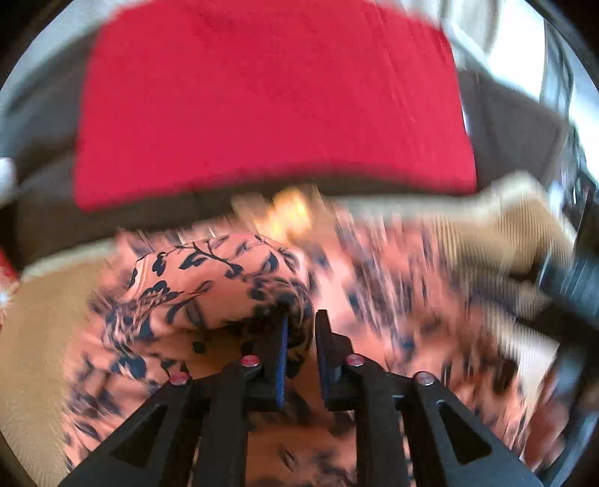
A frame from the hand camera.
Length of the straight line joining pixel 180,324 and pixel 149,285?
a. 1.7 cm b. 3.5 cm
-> b
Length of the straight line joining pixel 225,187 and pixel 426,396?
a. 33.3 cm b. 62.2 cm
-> a
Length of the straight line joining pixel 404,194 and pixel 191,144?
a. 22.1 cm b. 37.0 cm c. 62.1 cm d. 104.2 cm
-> b
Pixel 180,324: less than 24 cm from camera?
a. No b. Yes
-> b
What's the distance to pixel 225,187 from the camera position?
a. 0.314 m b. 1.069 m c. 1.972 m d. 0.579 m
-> a
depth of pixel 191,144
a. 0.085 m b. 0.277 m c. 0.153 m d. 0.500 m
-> b
